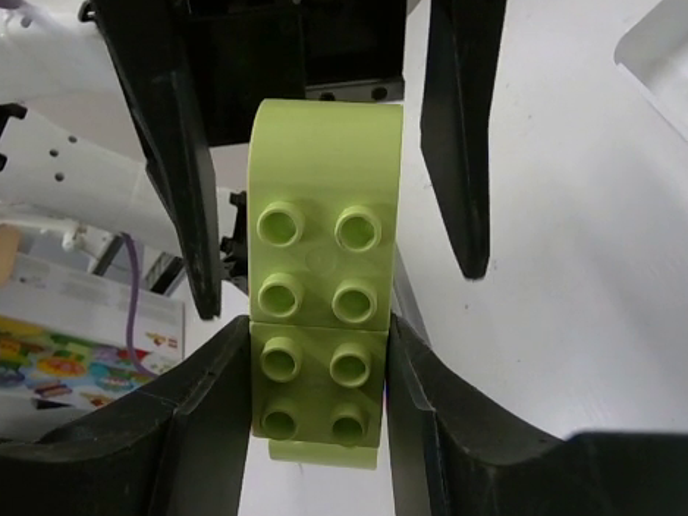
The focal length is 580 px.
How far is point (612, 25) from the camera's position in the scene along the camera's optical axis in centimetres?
44.3

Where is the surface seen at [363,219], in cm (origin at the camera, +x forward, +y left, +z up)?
(12.0, -0.4, 0.8)

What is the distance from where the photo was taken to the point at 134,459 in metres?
0.063

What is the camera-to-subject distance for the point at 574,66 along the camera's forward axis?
46.1 cm

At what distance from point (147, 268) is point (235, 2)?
1.117m

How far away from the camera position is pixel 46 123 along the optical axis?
17.44 inches

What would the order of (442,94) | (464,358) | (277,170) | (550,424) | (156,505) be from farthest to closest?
(464,358) > (550,424) > (442,94) > (277,170) > (156,505)

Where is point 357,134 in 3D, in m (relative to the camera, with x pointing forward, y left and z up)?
(0.119, -0.003, 0.026)

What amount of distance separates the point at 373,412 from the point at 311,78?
0.403 feet

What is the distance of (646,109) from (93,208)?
423 mm

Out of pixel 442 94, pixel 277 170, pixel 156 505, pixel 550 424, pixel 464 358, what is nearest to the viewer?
pixel 156 505

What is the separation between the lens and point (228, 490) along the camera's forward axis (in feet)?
0.356

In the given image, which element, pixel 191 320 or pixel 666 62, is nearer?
pixel 666 62

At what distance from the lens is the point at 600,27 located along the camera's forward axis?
452 millimetres

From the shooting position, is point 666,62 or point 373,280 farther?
point 666,62

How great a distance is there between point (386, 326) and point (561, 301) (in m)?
0.305

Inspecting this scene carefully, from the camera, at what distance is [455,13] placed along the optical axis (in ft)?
0.511

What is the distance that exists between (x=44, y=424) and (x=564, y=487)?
5.598 feet

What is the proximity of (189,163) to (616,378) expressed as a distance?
11.87 inches

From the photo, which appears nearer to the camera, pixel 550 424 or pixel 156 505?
pixel 156 505

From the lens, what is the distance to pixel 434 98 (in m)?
0.181

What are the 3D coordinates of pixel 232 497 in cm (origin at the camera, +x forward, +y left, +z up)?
(11.3, 2.2, -4.7)

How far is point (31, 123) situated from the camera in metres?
0.433
